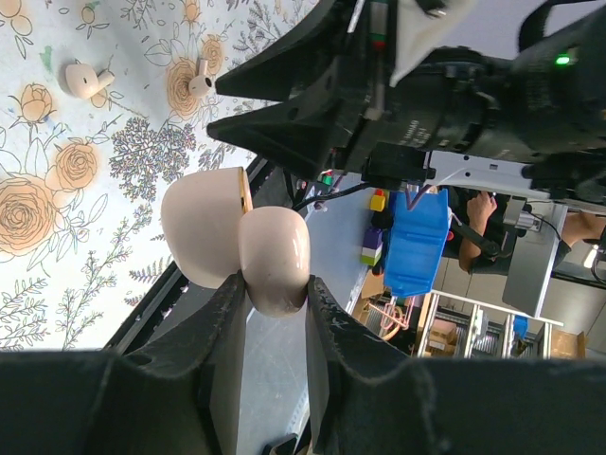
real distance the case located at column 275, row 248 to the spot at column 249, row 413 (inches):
18.9
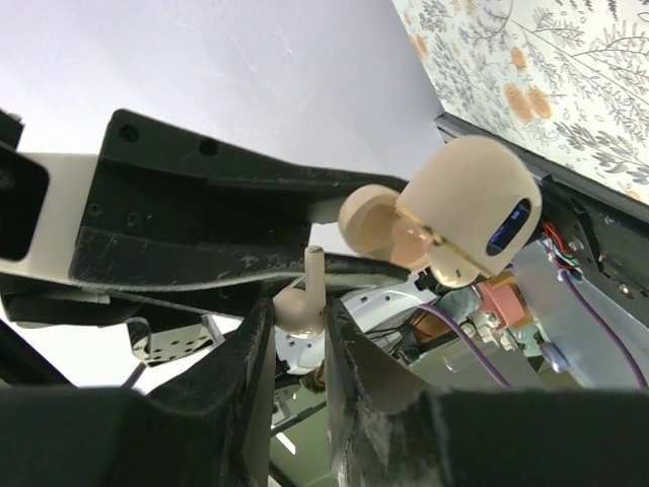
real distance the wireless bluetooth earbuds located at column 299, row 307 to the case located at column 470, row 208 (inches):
2.3
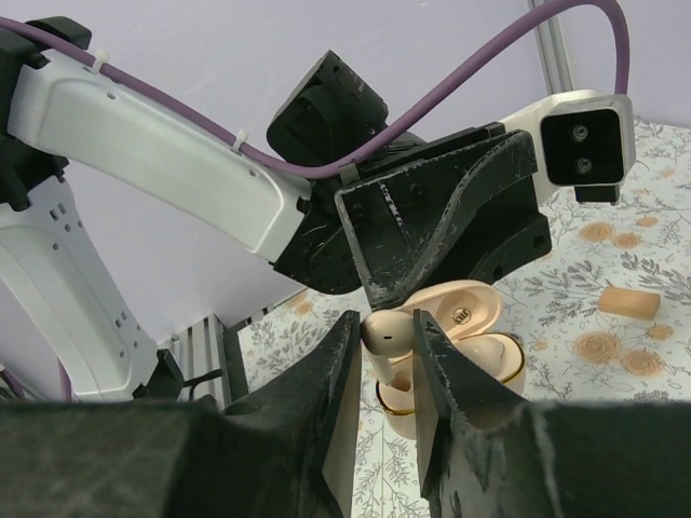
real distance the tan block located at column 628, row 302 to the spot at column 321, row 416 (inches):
17.6
